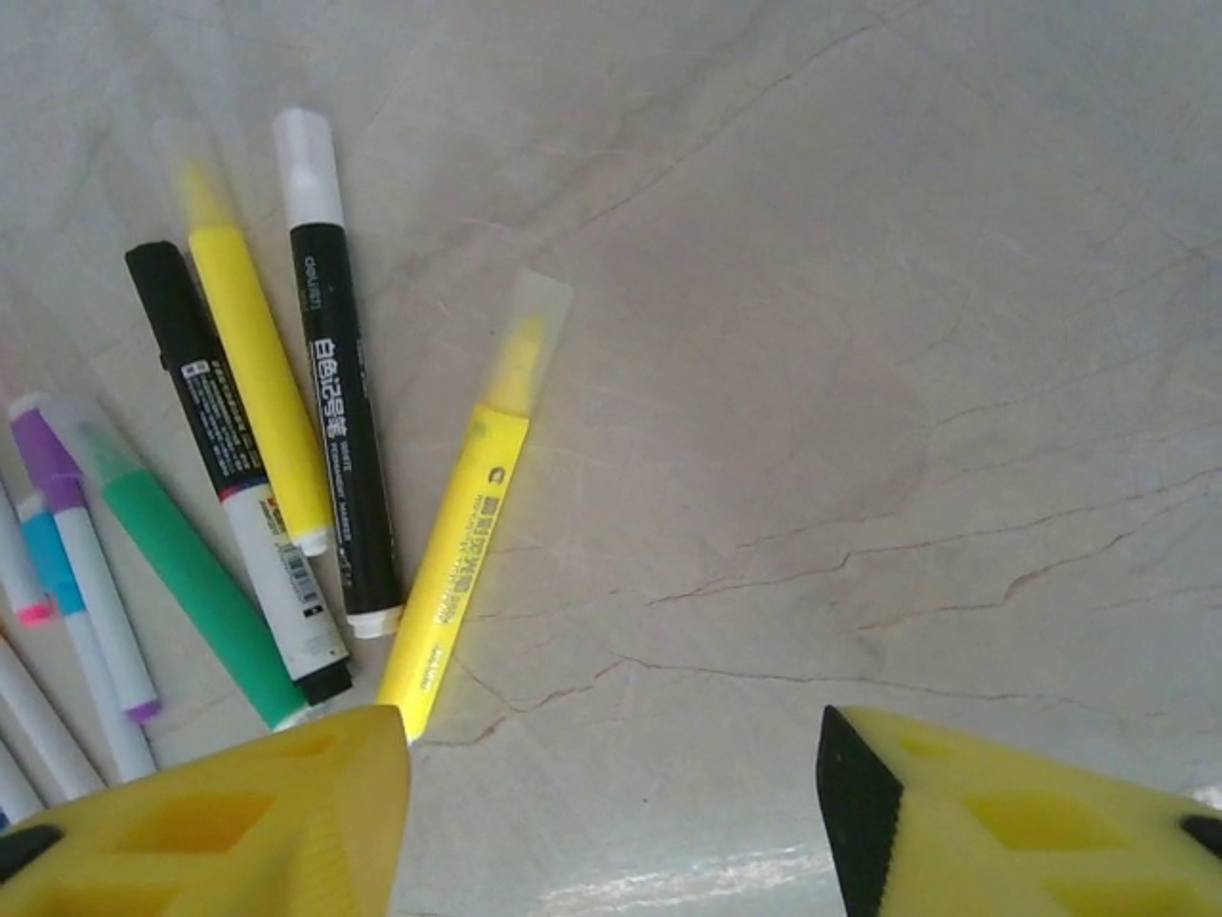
More than 1.4 inches wide: is that true of the pen caps at pixel (306,153)? Answer: Nope.
How much length does the pen caps at pixel (306,153) have? Report lengths in inches. Answer: Around 1.3 inches.
How far does the camera sit from the pen caps at pixel (306,153)? Report lengths in inches. Answer: Around 8.0 inches.
